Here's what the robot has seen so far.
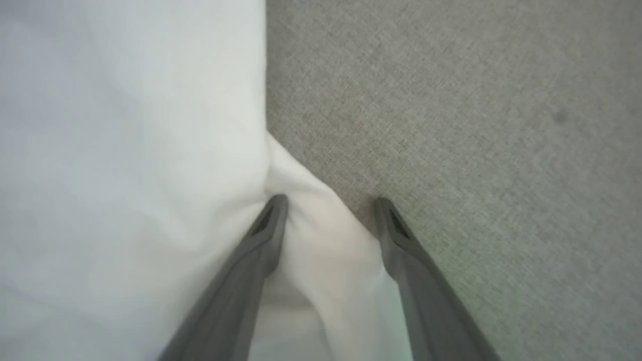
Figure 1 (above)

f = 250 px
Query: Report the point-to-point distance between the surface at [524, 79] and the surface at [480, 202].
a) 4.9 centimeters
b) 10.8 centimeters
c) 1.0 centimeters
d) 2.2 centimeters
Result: a
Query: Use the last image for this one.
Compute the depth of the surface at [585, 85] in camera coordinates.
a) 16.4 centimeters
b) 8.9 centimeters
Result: b
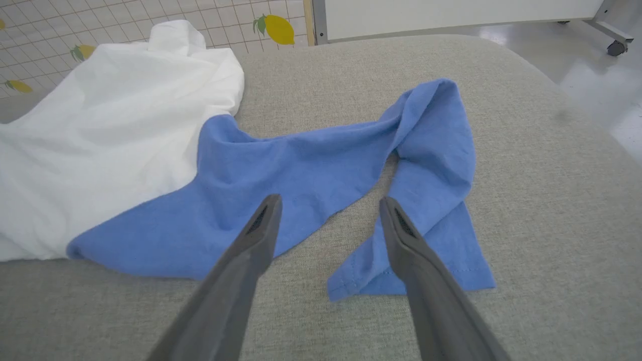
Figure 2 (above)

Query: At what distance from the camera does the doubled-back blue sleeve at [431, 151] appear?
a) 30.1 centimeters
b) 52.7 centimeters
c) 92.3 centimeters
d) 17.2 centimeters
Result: d
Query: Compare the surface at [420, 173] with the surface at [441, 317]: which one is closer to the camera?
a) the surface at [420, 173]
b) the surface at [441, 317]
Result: b
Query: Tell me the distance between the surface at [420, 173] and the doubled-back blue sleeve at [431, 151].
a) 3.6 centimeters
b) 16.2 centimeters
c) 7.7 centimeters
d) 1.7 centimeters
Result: d
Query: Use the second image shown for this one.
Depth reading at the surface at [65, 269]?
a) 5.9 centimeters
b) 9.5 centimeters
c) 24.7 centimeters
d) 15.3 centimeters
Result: d
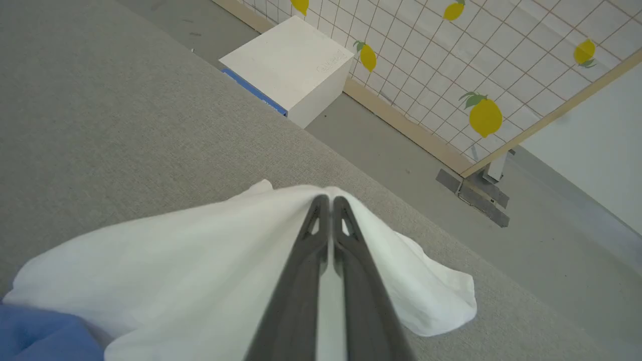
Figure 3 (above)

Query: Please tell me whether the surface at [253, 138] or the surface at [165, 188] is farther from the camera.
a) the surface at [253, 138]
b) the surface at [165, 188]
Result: a
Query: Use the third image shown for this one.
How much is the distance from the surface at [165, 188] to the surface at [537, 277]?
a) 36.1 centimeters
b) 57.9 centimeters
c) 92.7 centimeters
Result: c
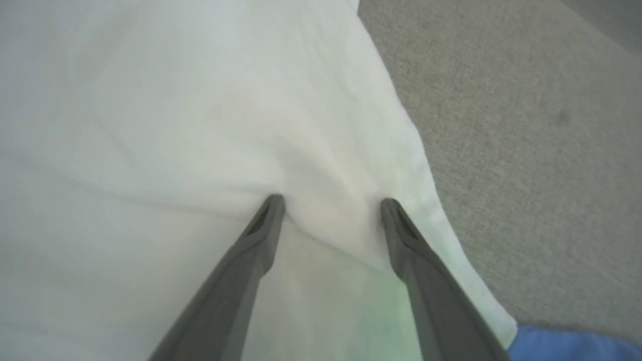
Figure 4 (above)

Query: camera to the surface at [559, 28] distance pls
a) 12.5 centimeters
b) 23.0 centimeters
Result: a
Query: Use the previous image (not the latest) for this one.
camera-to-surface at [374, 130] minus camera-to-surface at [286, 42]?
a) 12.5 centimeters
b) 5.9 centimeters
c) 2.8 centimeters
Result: a
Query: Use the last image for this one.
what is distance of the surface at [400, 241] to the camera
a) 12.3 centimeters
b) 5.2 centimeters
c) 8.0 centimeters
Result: c
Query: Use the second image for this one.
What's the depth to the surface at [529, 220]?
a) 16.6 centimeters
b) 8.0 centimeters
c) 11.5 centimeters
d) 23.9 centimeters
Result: a
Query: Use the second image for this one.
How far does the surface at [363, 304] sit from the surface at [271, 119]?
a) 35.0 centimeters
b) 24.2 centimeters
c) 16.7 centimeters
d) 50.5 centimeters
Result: c
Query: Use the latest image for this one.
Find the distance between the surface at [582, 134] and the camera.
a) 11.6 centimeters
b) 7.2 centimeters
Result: a
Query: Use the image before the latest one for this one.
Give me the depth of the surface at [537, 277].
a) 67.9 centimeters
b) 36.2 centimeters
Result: a
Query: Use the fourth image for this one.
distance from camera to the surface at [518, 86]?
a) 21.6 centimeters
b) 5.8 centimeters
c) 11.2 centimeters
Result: c
